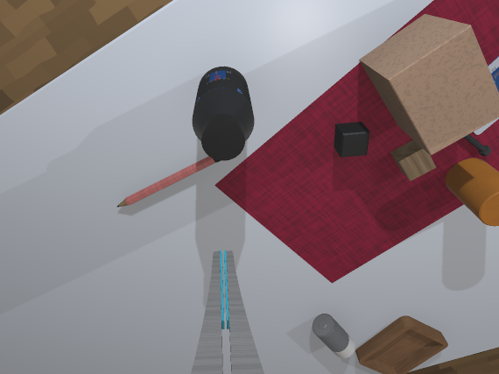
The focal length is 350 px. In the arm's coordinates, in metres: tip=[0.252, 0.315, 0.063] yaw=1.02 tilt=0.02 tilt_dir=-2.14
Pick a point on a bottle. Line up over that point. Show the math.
Bottle: pixel (222, 113)
Going straight down, the gripper lands at: (223, 152)
Error right in the image ≈ 0.001 m
Error up in the image ≈ 0.024 m
Image right, in the arm's axes = (cos(yaw), sin(yaw)) = (cos(1.02), sin(1.02)) = (0.523, 0.852)
Image up, in the arm's axes = (-sin(yaw), cos(yaw)) = (-0.852, 0.523)
Move = error right · image right + error up · image up = 0.001 · (0.523, 0.852) + 0.024 · (-0.852, 0.523) = (-0.020, 0.013) m
New position = tip + move = (0.252, 0.315) + (-0.020, 0.013) = (0.232, 0.328) m
Length of the move = √((-0.020)² + 0.013²) = 0.024 m
Lined up before the move (within 0.02 m)? 0.024 ≥ 0.02, so no
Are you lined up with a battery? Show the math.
Battery: pixel (333, 335)
Going straight down, the gripper lands at: (223, 152)
Error right in the image ≈ 0.139 m
Error up in the image ≈ -0.320 m
Image right, in the arm's axes = (cos(yaw), sin(yaw)) = (cos(1.02), sin(1.02)) = (0.523, 0.852)
Image up, in the arm's axes = (-sin(yaw), cos(yaw)) = (-0.852, 0.523)
Move = error right · image right + error up · image up = 0.139 · (0.523, 0.852) + (-0.320) · (-0.852, 0.523) = (0.345, -0.049) m
New position = tip + move = (0.252, 0.315) + (0.345, -0.049) = (0.597, 0.266) m
Length of the move = √(0.345² + (-0.049)²) = 0.348 m
Lined up (within 0.02 m)? 0.348 ≥ 0.02, so no
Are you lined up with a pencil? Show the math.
Pencil: pixel (168, 180)
Going straight down, the gripper lands at: (223, 152)
Error right in the image ≈ -0.060 m
Error up in the image ≈ -0.084 m
Image right, in the arm's axes = (cos(yaw), sin(yaw)) = (cos(1.02), sin(1.02)) = (0.523, 0.852)
Image up, in the arm's axes = (-sin(yaw), cos(yaw)) = (-0.852, 0.523)
Move = error right · image right + error up · image up = -0.060 · (0.523, 0.852) + (-0.084) · (-0.852, 0.523) = (0.040, -0.095) m
New position = tip + move = (0.252, 0.315) + (0.040, -0.095) = (0.292, 0.220) m
Length of the move = √(0.040² + (-0.095)²) = 0.103 m
Lined up (within 0.02 m)? 0.103 ≥ 0.02, so no
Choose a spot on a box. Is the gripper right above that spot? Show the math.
Box: pixel (434, 81)
Going straight down, the gripper lands at: (223, 152)
Error right in the image ≈ 0.158 m
Error up in the image ≈ 0.033 m
Image right, in the arm's axes = (cos(yaw), sin(yaw)) = (cos(1.02), sin(1.02)) = (0.523, 0.852)
Image up, in the arm's axes = (-sin(yaw), cos(yaw)) = (-0.852, 0.523)
Move = error right · image right + error up · image up = 0.158 · (0.523, 0.852) + 0.033 · (-0.852, 0.523) = (0.055, 0.152) m
New position = tip + move = (0.252, 0.315) + (0.055, 0.152) = (0.307, 0.467) m
Length of the move = √(0.055² + 0.152²) = 0.162 m
Lined up (within 0.02 m)? 0.162 ≥ 0.02, so no
